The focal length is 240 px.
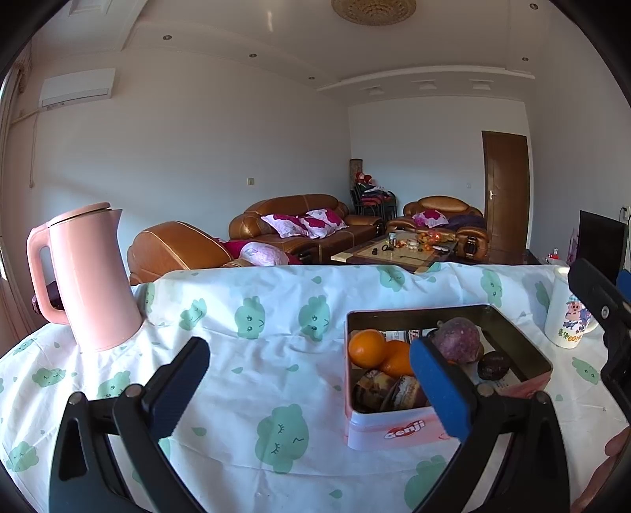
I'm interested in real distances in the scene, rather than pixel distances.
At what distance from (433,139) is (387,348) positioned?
456.7 centimetres

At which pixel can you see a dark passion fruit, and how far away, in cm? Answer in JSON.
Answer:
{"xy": [492, 364], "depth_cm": 17.7}

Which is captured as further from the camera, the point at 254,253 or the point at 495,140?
the point at 495,140

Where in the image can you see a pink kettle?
[89,276]

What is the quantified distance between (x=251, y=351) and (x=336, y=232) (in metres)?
2.772

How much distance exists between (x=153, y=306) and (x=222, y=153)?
2.573 meters

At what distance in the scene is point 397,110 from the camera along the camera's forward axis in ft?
11.838

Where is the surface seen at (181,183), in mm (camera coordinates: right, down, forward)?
(-1300, -881, 2110)

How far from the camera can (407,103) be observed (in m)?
3.454

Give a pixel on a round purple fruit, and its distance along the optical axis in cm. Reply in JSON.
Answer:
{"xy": [459, 339], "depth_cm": 19.0}

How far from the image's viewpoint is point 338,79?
3027 mm

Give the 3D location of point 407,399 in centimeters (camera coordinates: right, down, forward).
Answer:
(8.0, 10.4, 16.3)

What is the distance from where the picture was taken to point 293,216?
294.5 cm

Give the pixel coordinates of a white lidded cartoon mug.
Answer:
(568,315)

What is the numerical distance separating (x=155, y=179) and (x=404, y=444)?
2548 millimetres

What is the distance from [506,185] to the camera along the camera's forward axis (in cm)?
291.9

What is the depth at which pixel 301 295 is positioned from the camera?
1.103 feet

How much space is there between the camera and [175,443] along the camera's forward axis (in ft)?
0.470

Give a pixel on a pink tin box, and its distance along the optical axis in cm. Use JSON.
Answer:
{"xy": [398, 427], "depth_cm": 13.5}

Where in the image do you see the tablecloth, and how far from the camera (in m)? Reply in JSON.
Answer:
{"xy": [252, 355], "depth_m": 0.274}

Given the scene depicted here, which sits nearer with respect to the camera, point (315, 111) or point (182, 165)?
point (182, 165)

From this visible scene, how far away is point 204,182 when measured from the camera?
2317 millimetres

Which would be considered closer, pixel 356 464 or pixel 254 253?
pixel 356 464
